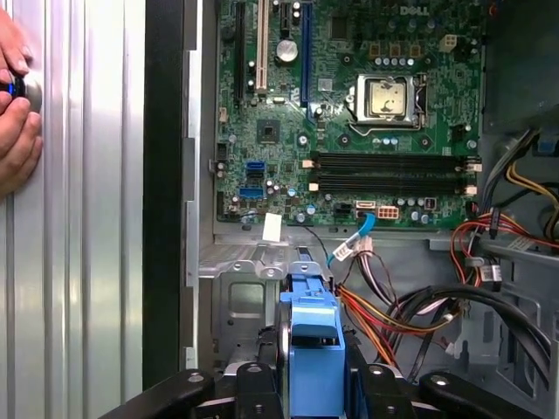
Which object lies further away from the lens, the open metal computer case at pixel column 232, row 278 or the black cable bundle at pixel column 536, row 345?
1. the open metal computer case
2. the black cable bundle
1

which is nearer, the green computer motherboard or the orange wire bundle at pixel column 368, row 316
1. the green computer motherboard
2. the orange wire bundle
2

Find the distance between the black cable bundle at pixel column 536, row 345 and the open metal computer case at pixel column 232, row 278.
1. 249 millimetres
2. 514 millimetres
1

